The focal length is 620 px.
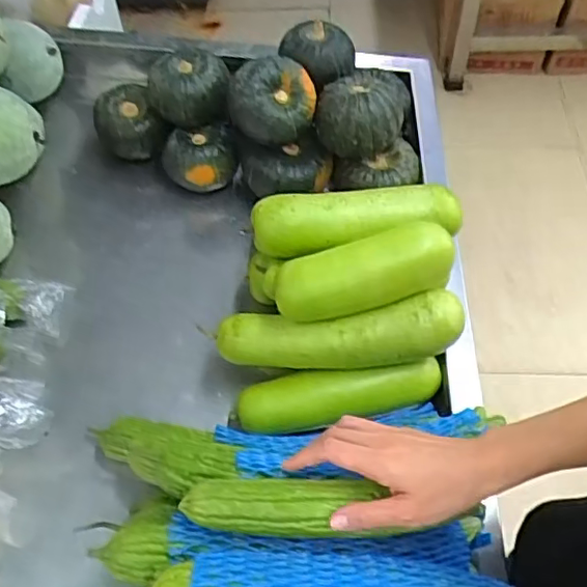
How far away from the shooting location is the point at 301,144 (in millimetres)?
849

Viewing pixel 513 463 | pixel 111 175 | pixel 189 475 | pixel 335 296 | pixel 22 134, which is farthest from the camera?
pixel 111 175

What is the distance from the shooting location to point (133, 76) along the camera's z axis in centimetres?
105.5

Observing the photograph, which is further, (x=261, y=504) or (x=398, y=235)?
(x=398, y=235)

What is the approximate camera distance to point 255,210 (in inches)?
26.34

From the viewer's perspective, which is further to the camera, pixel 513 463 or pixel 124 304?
pixel 124 304

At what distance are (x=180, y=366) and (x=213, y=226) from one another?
233 mm

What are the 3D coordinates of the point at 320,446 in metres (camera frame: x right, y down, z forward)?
(0.021, 0.117, 0.476)

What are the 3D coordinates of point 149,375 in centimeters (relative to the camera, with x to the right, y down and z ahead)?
(-16.9, 9.7, 73.3)

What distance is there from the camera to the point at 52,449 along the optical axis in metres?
0.677

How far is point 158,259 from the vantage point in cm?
83.7

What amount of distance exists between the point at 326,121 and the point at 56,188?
398mm

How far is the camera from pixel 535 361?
1.719 metres

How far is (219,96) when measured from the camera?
83.9cm

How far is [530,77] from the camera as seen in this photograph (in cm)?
216.0

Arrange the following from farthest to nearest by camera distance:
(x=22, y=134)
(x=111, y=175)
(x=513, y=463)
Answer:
(x=111, y=175), (x=22, y=134), (x=513, y=463)

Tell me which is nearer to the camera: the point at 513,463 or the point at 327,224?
the point at 513,463

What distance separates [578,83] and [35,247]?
6.429 feet

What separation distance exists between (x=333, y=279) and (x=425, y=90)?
549 millimetres

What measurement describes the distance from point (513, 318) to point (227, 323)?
1.277 meters

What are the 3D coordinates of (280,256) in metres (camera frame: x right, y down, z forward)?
(-0.014, -0.040, 0.684)

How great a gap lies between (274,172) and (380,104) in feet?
0.535

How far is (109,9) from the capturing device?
4.676 feet
